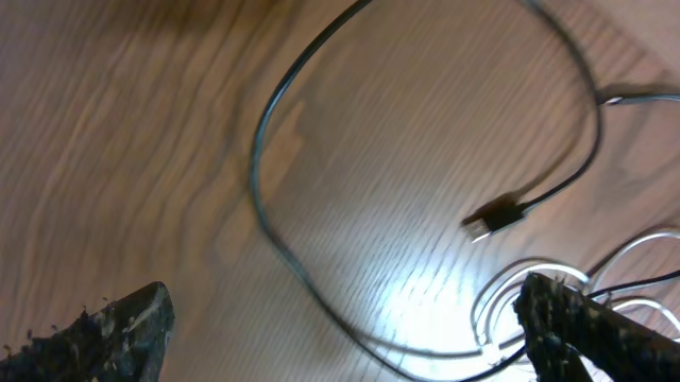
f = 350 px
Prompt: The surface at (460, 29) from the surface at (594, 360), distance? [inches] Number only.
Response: 8.1

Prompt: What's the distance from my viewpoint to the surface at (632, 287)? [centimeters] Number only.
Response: 26.9

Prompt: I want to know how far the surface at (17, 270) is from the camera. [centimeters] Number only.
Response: 22.1

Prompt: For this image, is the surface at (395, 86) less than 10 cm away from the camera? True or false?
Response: False

